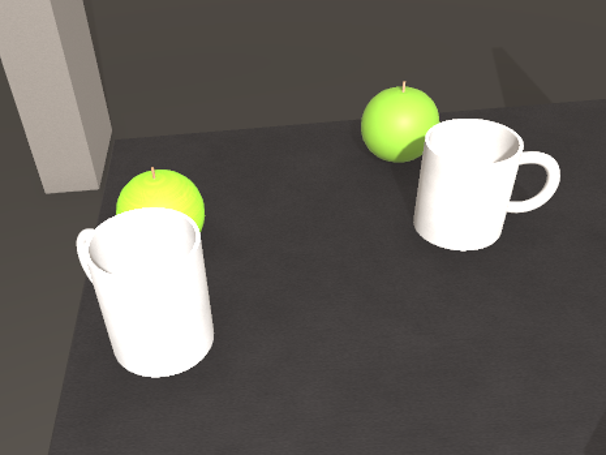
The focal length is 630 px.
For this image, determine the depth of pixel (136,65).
Pixel (136,65) is at a depth of 2470 mm.
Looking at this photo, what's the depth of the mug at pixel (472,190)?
The mug at pixel (472,190) lies at roughly 520 mm from the camera.
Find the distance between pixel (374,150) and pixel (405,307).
distance from pixel (374,150) to pixel (405,307) is roughly 205 mm
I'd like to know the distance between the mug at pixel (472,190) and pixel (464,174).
The 3D distance between the mug at pixel (472,190) and pixel (464,174) comes to 17 mm.
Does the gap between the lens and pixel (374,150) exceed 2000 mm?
no
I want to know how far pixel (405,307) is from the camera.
The distance from the camera to pixel (405,307) comes out to 502 mm.
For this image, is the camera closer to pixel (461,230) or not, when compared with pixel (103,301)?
no
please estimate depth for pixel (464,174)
The distance from the camera to pixel (464,174) comes out to 513 mm.
